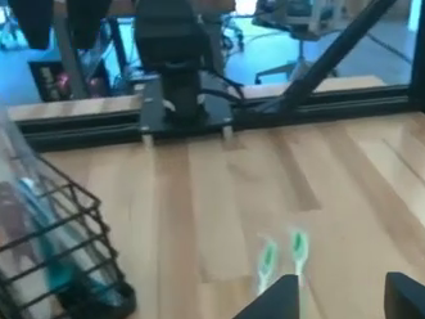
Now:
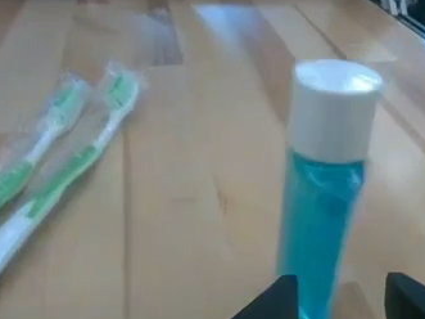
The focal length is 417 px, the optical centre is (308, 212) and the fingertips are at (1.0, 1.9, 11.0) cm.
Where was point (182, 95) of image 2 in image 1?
[331, 238]
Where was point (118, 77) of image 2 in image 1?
[297, 238]
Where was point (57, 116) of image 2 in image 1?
[267, 269]
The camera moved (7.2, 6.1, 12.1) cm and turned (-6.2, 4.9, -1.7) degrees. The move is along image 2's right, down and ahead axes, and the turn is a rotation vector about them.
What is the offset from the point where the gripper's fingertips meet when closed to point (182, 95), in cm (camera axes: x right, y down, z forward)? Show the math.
Same point in image 1: (331, 238)
Lens distortion: small
Without the rotation = (331, 238) rotated by (6.2, -4.9, 1.7) degrees = (295, 193)
Shift in x = 295 - 182 = 113 px
Pixels from centre = 295 - 308 = -13 px
Depth = (focal length · move right - pixels from centre · move ahead) / shift = (417 · 7.2 - (-13) · 12.1) / 113 = (3002.4 - (-157.3)) / 113 = 3159.7 / 113 = 28.0 cm
Right of the camera = (x - centre x) · depth / focal length = (182 - 308) · 28.0 / 417 = -8.5 cm
Down from the camera = (y - centre y) · depth / focal length = (95 - 212) · 28.0 / 417 = -7.9 cm
From the fingertips = (right, down, depth) - fingertips = (-8.5, -7.9, 28.0) - (1.0, 1.9, 11.0) = (-9.5, -9.8, 17.0) cm
Between the fingers? no
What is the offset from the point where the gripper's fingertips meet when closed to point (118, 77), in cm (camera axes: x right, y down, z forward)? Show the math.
Same point in image 1: (297, 238)
Lens distortion: small
Without the rotation = (297, 238) rotated by (6.2, -4.9, 1.7) degrees = (261, 192)
Shift in x = 261 - 118 = 143 px
Pixels from centre = 261 - 308 = -47 px
Depth = (focal length · move right - pixels from centre · move ahead) / shift = (417 · 7.2 - (-47) · 12.1) / 143 = (3002.4 - (-568.7)) / 143 = 3571.1 / 143 = 25.0 cm
Right of the camera = (x - centre x) · depth / focal length = (118 - 308) · 25.0 / 417 = -11.4 cm
Down from the camera = (y - centre y) · depth / focal length = (77 - 212) · 25.0 / 417 = -8.1 cm
From the fingertips = (right, down, depth) - fingertips = (-11.4, -8.1, 25.0) - (1.0, 1.9, 11.0) = (-12.4, -10.0, 14.0) cm
Between the fingers? no
